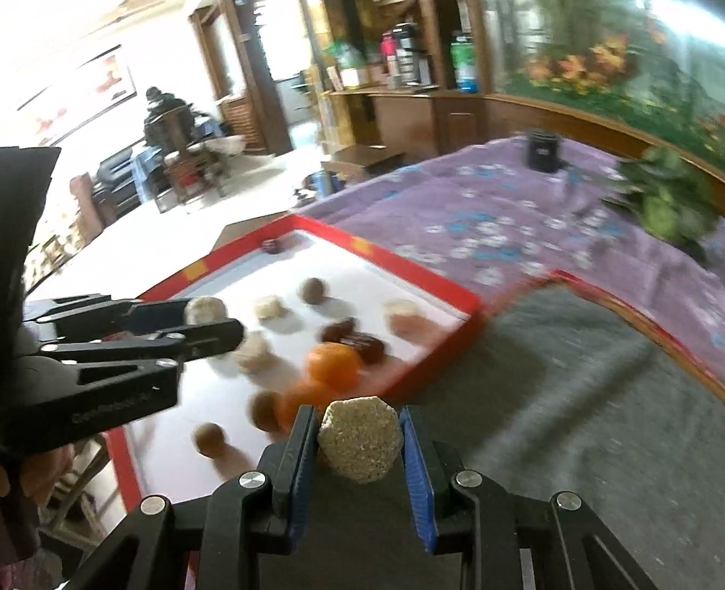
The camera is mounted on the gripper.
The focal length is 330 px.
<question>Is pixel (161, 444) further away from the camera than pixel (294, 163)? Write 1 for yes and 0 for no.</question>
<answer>0</answer>
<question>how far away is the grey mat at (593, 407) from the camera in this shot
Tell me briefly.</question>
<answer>Along the camera's viewing axis, the grey mat at (593, 407) is 17 cm out.</answer>
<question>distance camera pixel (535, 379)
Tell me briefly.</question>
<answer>In camera coordinates, pixel (535, 379) has a depth of 19 cm.</answer>
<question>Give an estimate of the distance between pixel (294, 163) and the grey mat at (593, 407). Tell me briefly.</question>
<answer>The 3D distance between pixel (294, 163) and the grey mat at (593, 407) comes to 333 cm.</answer>
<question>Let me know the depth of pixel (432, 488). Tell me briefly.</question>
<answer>Seen from the camera, pixel (432, 488) lies at a depth of 7 cm.</answer>
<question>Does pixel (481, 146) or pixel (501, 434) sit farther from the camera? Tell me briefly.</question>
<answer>As for pixel (481, 146) and pixel (501, 434), the farther away is pixel (481, 146).</answer>
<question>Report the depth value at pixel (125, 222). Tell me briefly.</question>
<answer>Measured from the camera, pixel (125, 222) is 313 cm away.</answer>
